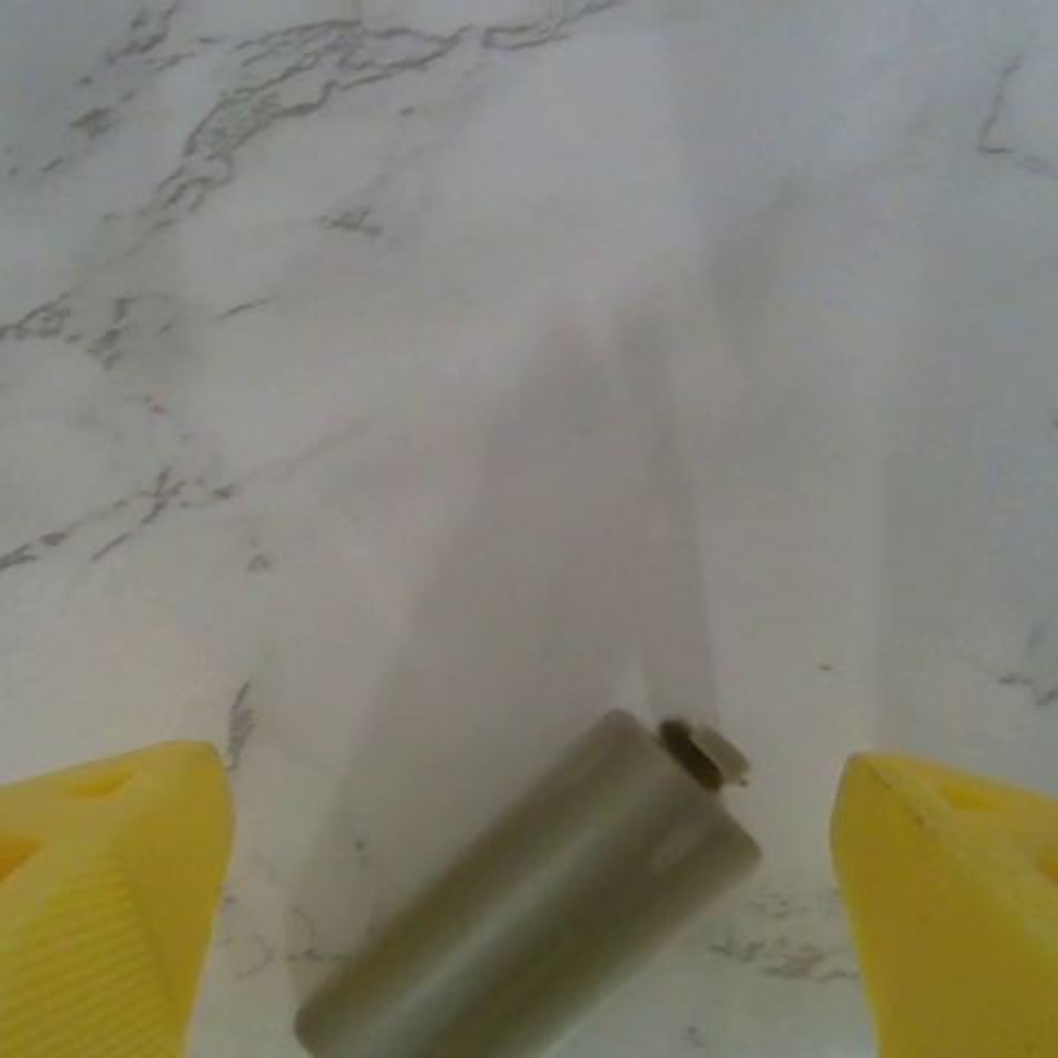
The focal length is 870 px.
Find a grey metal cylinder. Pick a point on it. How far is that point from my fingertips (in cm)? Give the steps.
Where the fingertips would meet: pixel (534, 794), depth ≈ 9.5 cm
Grey metal cylinder: pixel (620, 843), depth ≈ 9.6 cm
Ahead = object depth - fingertip depth = 9.6 - 9.5 = 0.1 cm
Right of the fingertips ≈ 1.0 cm
Down from the fingertips ≈ 0.6 cm
Straight-line distance = √(ahead² + right² + down²) = √(0.1² + 1.0² + 0.6²) = 1.2 cm
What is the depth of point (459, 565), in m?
0.107
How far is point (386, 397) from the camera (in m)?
0.108
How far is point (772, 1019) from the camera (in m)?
0.103
